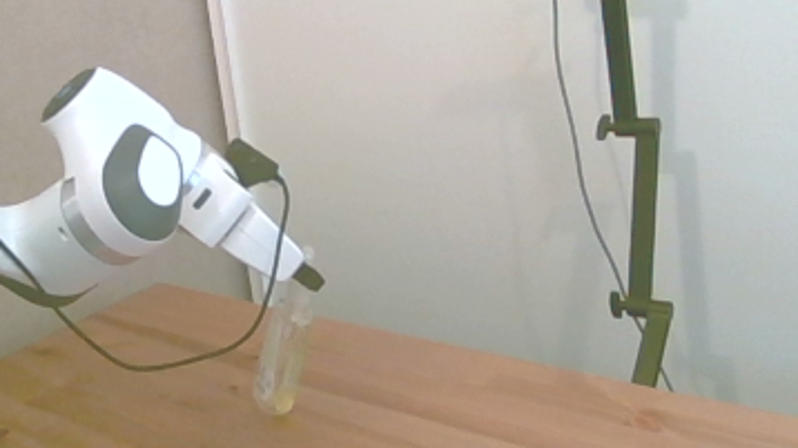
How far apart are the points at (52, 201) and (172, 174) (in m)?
0.102
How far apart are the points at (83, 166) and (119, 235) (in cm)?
6.4
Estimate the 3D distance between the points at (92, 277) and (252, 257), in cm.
14.6
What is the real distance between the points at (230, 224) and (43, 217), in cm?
16.4
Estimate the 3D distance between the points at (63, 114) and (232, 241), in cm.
18.6
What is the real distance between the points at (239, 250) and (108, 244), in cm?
13.0
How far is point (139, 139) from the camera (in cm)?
71.6
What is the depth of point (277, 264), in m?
0.807
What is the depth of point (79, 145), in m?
0.725
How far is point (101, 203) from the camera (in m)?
0.698
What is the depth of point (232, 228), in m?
0.795
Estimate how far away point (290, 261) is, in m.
0.812
